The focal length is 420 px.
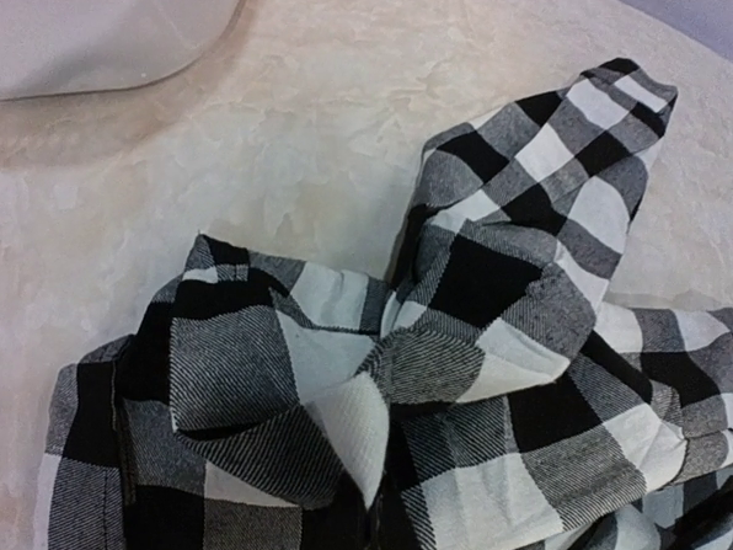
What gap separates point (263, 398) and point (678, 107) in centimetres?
40.0

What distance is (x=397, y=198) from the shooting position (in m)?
0.209

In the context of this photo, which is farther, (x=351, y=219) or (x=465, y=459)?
(x=351, y=219)

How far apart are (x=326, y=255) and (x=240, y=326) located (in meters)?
0.065

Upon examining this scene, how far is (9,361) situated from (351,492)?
0.191m

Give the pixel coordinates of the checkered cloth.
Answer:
(381, 388)

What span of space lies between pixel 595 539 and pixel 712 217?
10.20 inches

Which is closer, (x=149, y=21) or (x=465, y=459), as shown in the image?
(x=465, y=459)

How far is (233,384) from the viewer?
128mm

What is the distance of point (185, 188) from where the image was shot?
19.4cm

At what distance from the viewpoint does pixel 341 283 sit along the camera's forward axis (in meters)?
0.183

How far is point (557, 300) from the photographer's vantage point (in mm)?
159

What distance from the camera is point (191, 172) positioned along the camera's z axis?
197 millimetres

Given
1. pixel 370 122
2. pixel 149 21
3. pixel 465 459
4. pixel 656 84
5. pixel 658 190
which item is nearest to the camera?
pixel 465 459

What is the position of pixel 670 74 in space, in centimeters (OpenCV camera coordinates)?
(29.7, -19.4, 30.0)

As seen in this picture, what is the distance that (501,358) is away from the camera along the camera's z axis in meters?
0.140

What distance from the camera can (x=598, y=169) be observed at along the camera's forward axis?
23.4 centimetres

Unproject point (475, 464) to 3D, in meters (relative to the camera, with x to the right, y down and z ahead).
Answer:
(0.039, 0.068, 0.136)
